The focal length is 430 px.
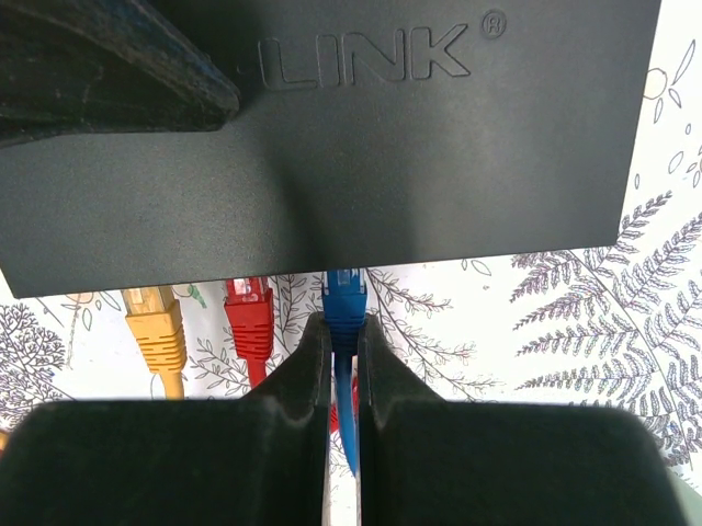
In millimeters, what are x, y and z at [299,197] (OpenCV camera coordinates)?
(-12, -17, 102)

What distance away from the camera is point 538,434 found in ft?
0.109

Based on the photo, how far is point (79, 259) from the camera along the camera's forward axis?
0.348ft

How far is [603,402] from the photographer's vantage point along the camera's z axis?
0.590 feet

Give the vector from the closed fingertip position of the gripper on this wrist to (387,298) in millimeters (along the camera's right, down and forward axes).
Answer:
(15, -8, 12)

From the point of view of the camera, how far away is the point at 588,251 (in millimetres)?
150

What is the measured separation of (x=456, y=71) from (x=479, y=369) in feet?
0.397

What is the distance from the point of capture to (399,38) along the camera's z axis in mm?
89

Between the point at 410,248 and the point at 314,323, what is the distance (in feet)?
0.131

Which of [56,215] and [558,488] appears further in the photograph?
[56,215]

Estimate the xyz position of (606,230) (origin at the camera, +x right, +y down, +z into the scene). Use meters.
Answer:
(0.065, -0.010, 0.110)

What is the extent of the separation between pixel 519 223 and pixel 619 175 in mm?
26

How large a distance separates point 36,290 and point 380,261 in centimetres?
8.8

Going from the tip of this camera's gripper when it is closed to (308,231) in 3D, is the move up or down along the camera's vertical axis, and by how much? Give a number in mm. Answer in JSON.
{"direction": "up", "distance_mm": 28}

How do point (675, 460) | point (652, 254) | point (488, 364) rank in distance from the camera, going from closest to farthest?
point (652, 254)
point (488, 364)
point (675, 460)

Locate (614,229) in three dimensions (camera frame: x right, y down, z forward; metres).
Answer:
(0.068, -0.010, 0.110)

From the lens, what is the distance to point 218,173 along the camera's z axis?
3.89 inches

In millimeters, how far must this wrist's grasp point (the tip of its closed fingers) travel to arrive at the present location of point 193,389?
82

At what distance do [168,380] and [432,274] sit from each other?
0.095m

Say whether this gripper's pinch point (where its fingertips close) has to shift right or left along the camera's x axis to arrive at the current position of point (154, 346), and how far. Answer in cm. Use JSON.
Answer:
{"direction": "left", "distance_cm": 5.8}

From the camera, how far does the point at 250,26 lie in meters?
0.087

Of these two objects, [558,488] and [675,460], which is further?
[675,460]

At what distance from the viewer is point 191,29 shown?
0.088 metres

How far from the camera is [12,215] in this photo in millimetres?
101

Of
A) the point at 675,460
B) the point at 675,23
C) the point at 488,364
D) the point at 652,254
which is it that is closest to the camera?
the point at 675,23

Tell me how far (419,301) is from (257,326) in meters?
0.063

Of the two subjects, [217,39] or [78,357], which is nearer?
[217,39]
